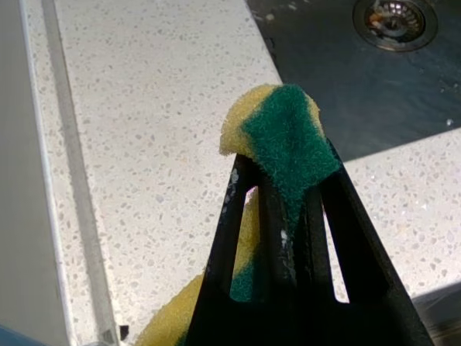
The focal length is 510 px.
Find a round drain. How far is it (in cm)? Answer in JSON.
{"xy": [396, 22], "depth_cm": 67.6}
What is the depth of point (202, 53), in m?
0.40
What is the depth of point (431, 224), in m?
0.31
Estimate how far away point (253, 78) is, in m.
0.38
